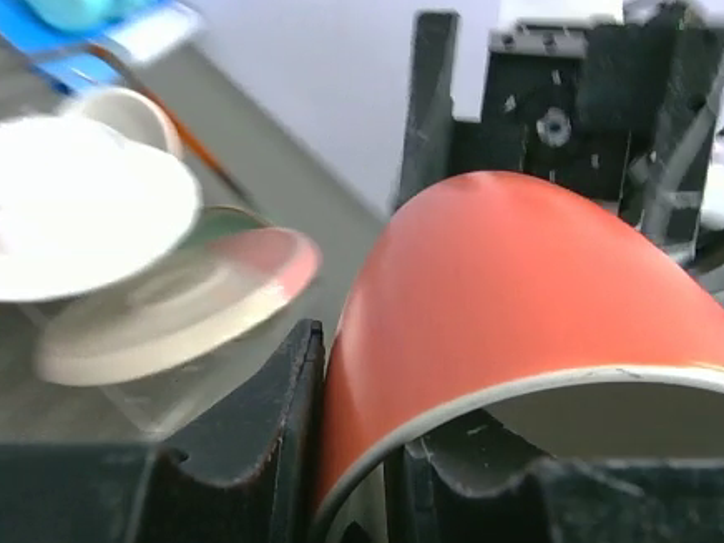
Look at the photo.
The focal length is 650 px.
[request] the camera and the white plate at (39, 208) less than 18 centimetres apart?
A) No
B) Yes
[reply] A)
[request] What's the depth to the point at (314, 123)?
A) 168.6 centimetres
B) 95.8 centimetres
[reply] B)
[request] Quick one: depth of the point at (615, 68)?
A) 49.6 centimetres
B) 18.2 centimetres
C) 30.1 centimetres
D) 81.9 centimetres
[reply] C)
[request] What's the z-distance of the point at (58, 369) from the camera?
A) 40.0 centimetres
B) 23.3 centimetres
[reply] A)
